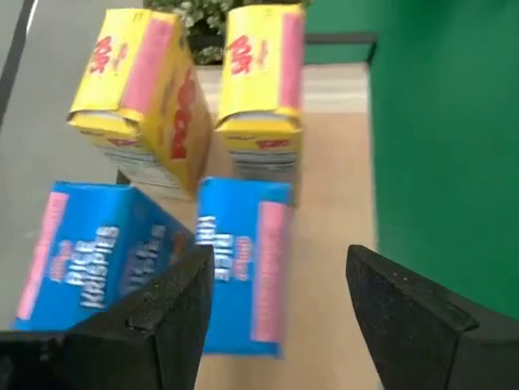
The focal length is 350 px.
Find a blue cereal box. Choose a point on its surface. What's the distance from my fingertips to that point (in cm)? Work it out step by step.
Where the fingertips would meet: at (282, 259), depth ≈ 11.0 cm
Blue cereal box: at (242, 222), depth ≈ 14.2 cm
Ahead = object depth - fingertip depth = 14.2 - 11.0 = 3.2 cm
Right of the fingertips ≈ -1.3 cm
Down from the fingertips ≈ -0.9 cm
Straight-line distance = sqrt(ahead^2 + right^2 + down^2) = sqrt(3.2^2 + (-1.3)^2 + (-0.9)^2) = 3.6 cm
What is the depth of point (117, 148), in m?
0.189
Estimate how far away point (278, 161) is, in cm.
19.2
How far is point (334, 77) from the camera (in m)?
0.303
